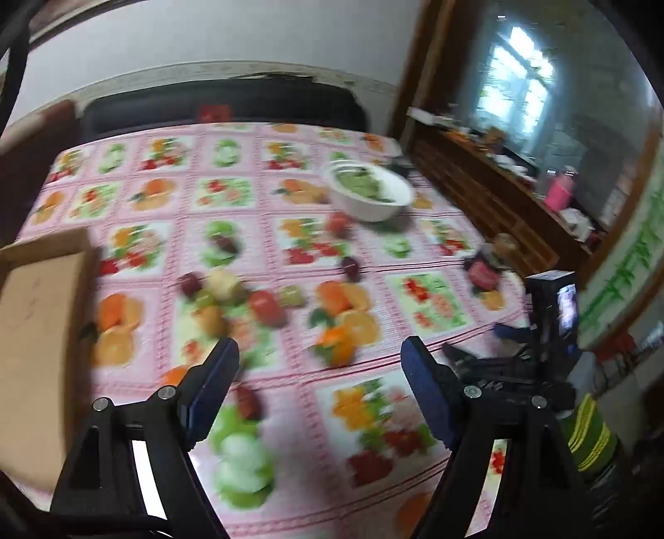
I'd like the distance from the camera to pixel 360,471.
[A] 1.9in
[B] 5.9in
[C] 2.8in
[D] 4.1in
Answer:
B
how far pixel 242,82 from pixel 303,464
[A] 32.4in
[B] 17.6in
[C] 59.6in
Answer:
C
Say how far pixel 123,217 is from pixel 360,471.
[A] 2.9in
[B] 16.3in
[C] 9.2in
[D] 5.2in
Answer:
B
I'd like the distance from the camera to pixel 123,217.
[A] 7.5in
[B] 16.8in
[C] 11.2in
[D] 25.2in
Answer:
C
